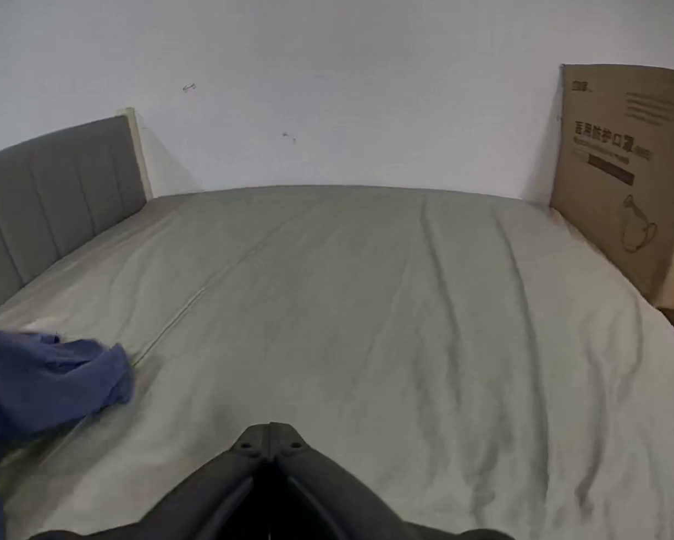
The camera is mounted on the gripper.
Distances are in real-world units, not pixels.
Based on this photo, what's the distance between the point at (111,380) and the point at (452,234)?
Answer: Roughly 0.674 m.
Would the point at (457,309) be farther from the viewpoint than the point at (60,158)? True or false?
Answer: False.
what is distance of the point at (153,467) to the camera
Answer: Roughly 0.213 m.
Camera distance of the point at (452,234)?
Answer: Roughly 0.670 m.
